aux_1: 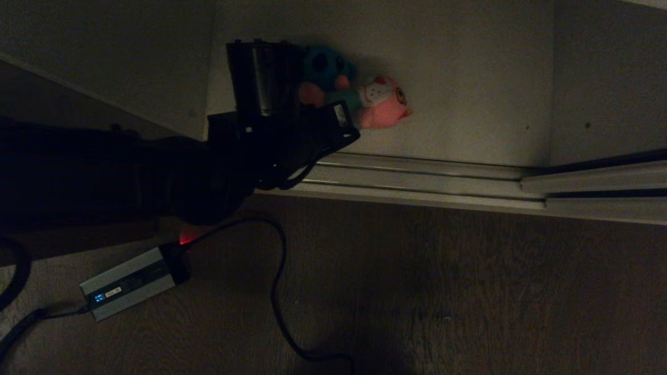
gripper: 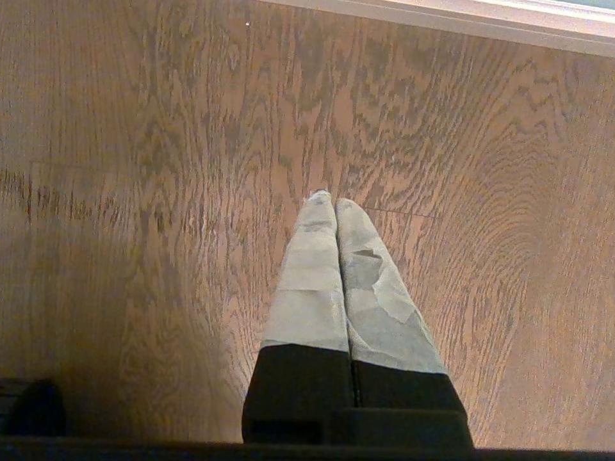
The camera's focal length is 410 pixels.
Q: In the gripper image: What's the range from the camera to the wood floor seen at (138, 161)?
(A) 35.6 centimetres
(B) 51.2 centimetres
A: B
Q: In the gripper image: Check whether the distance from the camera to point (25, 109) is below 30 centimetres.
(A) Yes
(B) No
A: B
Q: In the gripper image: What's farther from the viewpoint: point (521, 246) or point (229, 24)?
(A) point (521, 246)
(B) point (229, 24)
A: A
